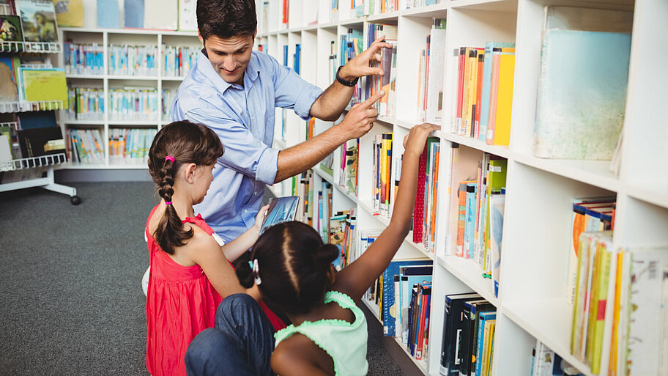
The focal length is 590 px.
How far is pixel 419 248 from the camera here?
72.4 inches

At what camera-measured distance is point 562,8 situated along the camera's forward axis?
3.99ft

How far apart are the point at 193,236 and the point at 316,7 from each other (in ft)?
6.93

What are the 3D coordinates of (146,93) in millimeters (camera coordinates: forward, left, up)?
(5527, 1754, 886)

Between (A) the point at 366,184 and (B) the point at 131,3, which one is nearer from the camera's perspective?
(A) the point at 366,184

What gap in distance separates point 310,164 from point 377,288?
666 millimetres

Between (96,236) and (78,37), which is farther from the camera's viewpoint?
(78,37)

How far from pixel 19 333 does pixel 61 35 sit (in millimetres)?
3535

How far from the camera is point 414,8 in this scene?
70.2 inches

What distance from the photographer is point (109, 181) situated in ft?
18.0

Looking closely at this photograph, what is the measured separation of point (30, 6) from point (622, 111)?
4.53m

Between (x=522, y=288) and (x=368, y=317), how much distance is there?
1199 mm

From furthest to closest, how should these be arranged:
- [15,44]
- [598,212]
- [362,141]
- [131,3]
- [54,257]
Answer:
[131,3]
[15,44]
[54,257]
[362,141]
[598,212]

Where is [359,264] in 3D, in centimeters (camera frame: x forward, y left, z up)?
(145, -6, -19)

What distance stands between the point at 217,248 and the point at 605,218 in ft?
3.13

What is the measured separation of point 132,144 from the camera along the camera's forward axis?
558cm

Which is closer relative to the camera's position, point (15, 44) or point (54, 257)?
point (54, 257)

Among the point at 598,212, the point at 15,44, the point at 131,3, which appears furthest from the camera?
the point at 131,3

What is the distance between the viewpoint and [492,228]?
146 centimetres

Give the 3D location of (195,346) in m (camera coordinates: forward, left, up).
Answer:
(1.20, 0.28, -0.32)

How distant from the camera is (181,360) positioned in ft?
5.54

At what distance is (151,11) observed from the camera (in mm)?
5410

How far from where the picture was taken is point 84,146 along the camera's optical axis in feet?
17.8
